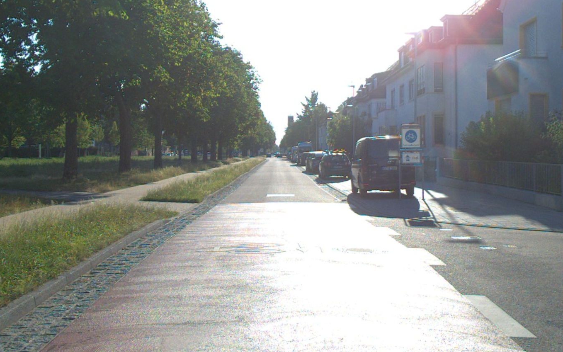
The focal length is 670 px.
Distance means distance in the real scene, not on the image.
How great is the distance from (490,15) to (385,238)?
3130 cm

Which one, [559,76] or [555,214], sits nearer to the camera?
[555,214]

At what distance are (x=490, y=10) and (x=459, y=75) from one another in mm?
4586

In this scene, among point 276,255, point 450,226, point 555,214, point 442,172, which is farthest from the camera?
point 442,172

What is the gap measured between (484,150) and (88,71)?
48.5 ft

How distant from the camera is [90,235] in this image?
10609mm

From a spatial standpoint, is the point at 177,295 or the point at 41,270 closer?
the point at 177,295

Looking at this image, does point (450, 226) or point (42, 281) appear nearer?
point (42, 281)

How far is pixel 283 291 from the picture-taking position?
7070 millimetres

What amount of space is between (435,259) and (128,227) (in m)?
5.47

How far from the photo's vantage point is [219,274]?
796 centimetres

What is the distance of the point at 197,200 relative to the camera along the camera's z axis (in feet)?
69.3

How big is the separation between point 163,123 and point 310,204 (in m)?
32.9

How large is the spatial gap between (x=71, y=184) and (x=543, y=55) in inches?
707

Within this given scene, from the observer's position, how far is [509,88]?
25.4 metres

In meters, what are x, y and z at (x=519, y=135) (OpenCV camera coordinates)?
(7.52, -1.21, 21.02)

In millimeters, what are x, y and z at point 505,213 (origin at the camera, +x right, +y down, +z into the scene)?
(5389, 848, 15996)

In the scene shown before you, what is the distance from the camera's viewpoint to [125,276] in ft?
26.4

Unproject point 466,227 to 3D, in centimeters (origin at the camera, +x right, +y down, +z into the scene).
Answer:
(373, 100, 1350)

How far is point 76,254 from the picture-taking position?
28.5ft

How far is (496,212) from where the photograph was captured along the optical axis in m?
16.1

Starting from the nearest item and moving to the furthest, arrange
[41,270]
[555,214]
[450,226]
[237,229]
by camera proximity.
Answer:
[41,270] < [237,229] < [450,226] < [555,214]

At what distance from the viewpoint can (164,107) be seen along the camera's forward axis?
4099 centimetres
